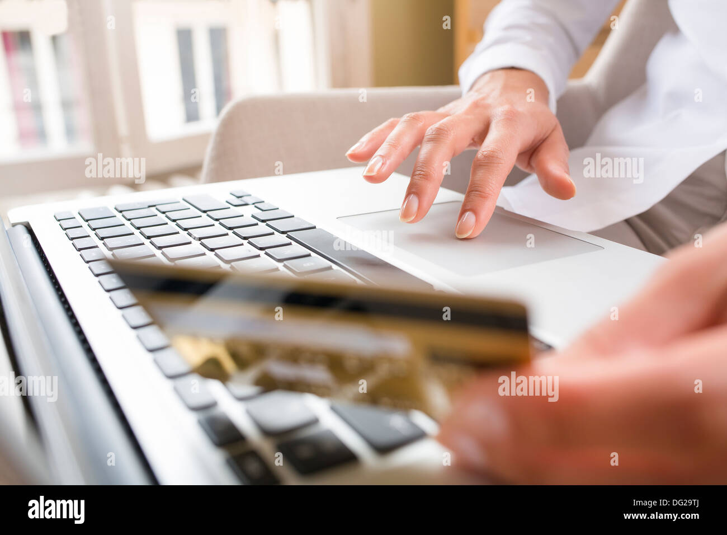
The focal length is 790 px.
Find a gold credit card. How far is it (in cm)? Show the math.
Location: (327, 333)
Endpoints: (138, 301), (528, 356)
Span in the image = sqrt((528 - 138)^2 + (356 - 301)^2) = 394 px
Physical span ≈ 9.1 cm
Distance = focal length * physical span / span in the image = 790 * 9.1 / 394 = 18.2 cm
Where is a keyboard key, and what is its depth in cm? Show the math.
Location: (379, 426)
Endpoints: (331, 408), (422, 437)
Span in the image = sqrt((422 - 331)^2 + (437 - 408)^2) = 96 px
Physical span ≈ 2.3 cm
Distance = focal length * physical span / span in the image = 790 * 2.3 / 96 = 18.9 cm
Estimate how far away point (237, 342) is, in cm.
19.2
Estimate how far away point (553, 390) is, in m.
0.167
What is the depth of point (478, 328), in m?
0.168
